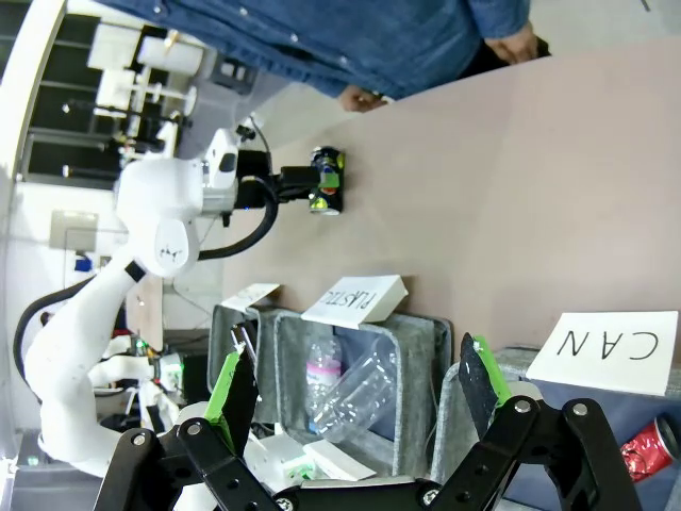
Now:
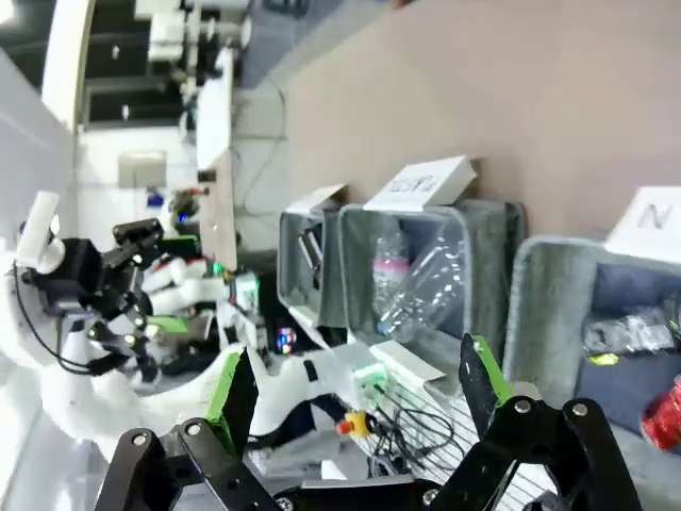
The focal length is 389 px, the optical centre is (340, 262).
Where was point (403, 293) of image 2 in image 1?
[336, 397]
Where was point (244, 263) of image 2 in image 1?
[168, 343]
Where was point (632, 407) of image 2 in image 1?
[553, 497]
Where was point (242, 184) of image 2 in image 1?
hidden
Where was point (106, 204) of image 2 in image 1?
[36, 262]
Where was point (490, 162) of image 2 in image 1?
[420, 280]
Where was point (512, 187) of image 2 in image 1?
[440, 305]
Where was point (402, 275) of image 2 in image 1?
[335, 380]
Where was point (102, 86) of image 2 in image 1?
[45, 137]
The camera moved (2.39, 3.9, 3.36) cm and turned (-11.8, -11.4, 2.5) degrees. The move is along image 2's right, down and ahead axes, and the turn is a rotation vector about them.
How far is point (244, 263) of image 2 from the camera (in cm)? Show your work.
Same point in image 1: (168, 343)
Lens distortion: too large to triangulate
Depth by eye ≈ 215.0 cm
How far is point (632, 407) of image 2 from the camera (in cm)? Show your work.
Same point in image 1: (553, 497)
Lens distortion: too large to triangulate
Depth by eye ≈ 28.6 cm
